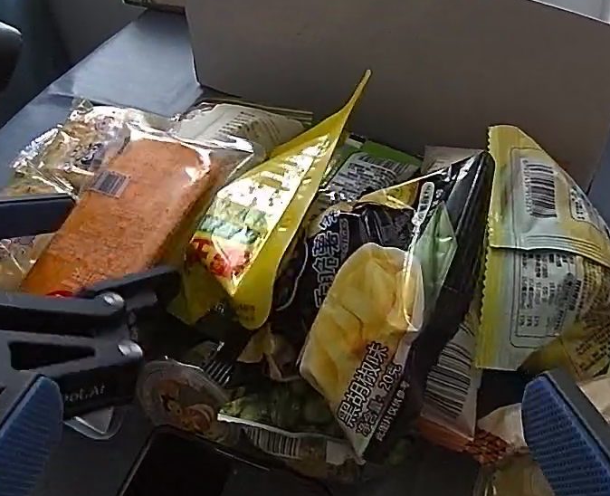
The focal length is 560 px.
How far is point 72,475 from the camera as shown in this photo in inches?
8.21

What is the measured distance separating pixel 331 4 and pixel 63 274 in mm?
202

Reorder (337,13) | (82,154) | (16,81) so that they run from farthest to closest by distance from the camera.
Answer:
(16,81) → (82,154) → (337,13)

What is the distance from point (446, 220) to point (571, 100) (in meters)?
0.143

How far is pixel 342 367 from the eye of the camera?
0.160 meters

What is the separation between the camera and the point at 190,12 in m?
0.351

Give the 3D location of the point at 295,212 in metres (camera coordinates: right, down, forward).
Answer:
(-0.003, -0.013, 0.204)

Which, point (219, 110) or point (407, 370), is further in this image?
point (219, 110)

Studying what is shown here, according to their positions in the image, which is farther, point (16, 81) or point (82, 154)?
point (16, 81)

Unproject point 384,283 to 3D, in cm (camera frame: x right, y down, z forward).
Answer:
(2.3, 1.1, 16.4)

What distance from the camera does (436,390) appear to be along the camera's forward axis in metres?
0.200

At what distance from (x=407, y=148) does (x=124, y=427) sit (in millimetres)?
226

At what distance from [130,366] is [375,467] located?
0.326 ft

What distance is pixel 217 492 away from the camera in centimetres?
19.5

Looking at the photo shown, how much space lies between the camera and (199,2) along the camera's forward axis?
34.0 cm

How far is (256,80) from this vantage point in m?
0.362

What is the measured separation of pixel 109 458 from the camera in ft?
0.705

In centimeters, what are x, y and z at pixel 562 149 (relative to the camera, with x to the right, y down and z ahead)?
(14.1, -5.2, 27.9)

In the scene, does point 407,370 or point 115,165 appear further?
point 115,165

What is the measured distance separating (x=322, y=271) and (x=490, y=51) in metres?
0.160

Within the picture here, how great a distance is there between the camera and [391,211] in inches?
7.30

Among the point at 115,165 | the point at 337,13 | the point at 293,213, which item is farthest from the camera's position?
the point at 337,13

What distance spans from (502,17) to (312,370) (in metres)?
0.194
